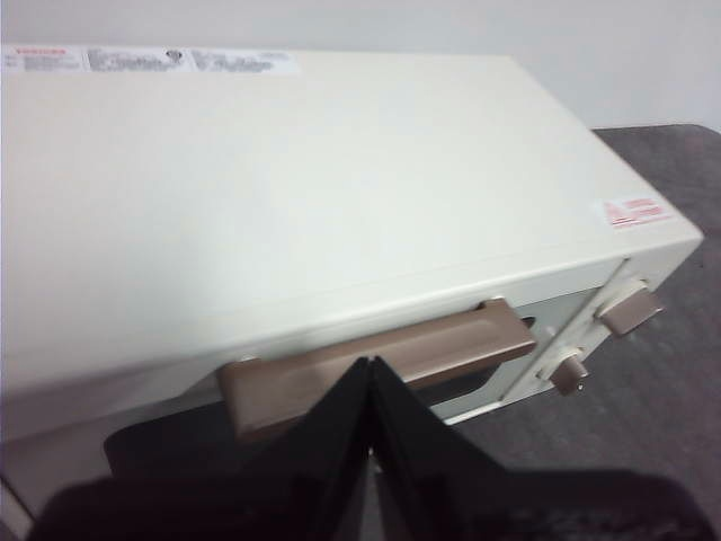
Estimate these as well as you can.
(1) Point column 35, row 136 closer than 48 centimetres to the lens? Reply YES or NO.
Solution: YES
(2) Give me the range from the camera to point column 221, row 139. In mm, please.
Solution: That's 244 millimetres.
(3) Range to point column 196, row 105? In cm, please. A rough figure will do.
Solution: Close to 26 centimetres.
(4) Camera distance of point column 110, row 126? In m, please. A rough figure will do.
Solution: Close to 0.23 metres.
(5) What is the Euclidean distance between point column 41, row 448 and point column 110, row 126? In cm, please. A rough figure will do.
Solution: My estimate is 14 centimetres.
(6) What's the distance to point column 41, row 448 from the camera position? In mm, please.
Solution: Looks like 177 millimetres.
